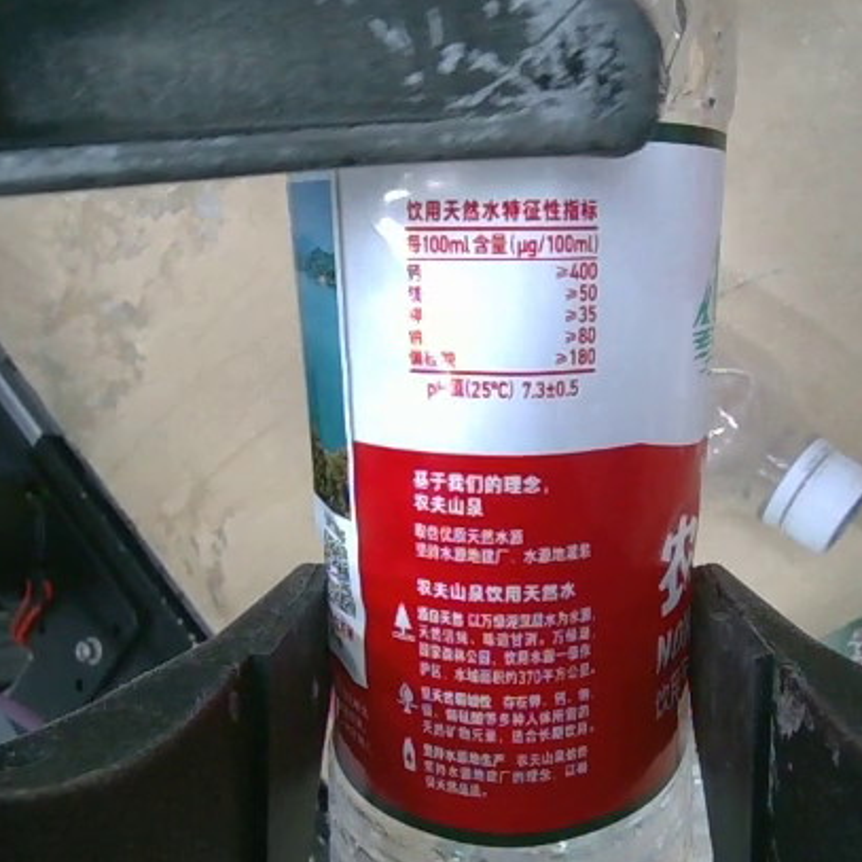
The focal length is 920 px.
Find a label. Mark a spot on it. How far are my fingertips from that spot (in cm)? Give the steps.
Where the fingertips would meet: at (513, 582), depth ≈ 15.0 cm
Label: at (503, 276), depth ≈ 9.9 cm
Forward = object depth − fingertip depth = 9.9 − 15.0 = -5.1 cm
Right of the fingertips ≈ -0.1 cm
Down from the fingertips ≈ -3.8 cm
Total distance = √(forward² + right² + down²) = √((-5.1)² + (-0.1)² + (-3.8)²) = 6.4 cm
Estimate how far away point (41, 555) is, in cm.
47.4
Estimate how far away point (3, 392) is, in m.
0.511
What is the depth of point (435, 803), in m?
0.120
